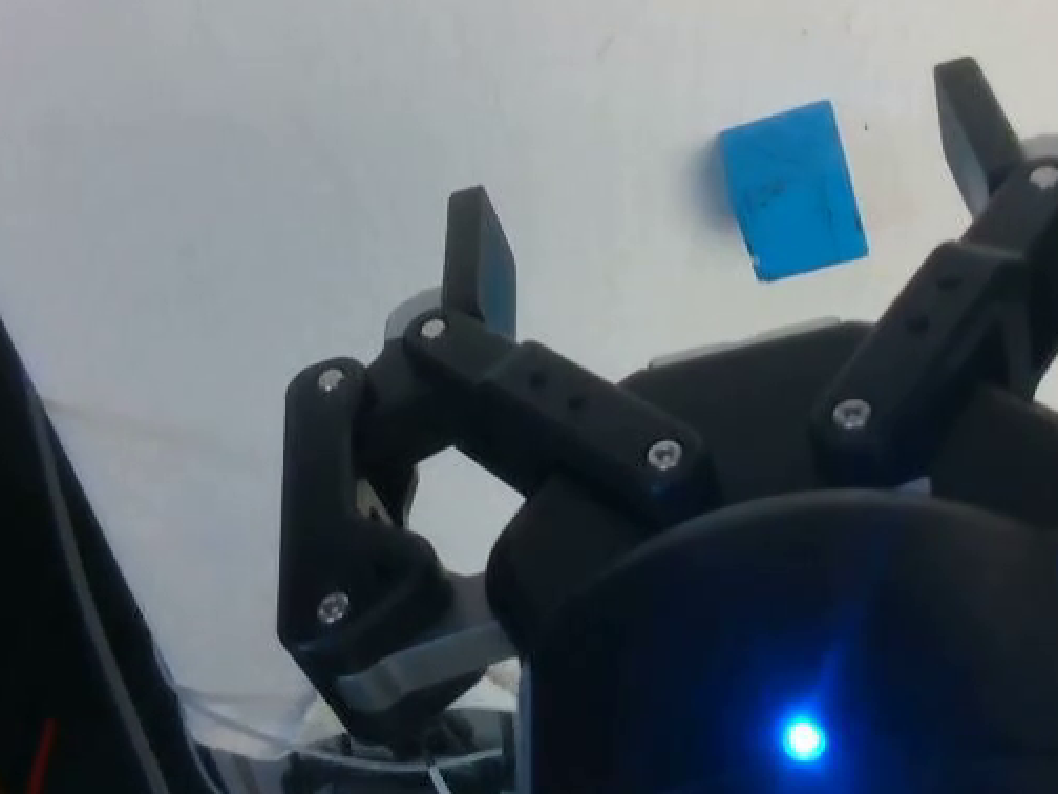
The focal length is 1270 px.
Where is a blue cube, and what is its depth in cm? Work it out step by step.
Position in the image: (792, 190)
Endpoints: (770, 116), (812, 270)
Size in pixels = sqrt((812 - 770)**2 + (270 - 116)**2) = 160 px
True size ~ 6.9 cm
Depth = focal length * true size / size in pixels = 1270 * 6.9 / 160 = 54.8 cm
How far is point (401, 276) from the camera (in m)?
0.618
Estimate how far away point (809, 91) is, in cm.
54.8
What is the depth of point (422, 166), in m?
0.572
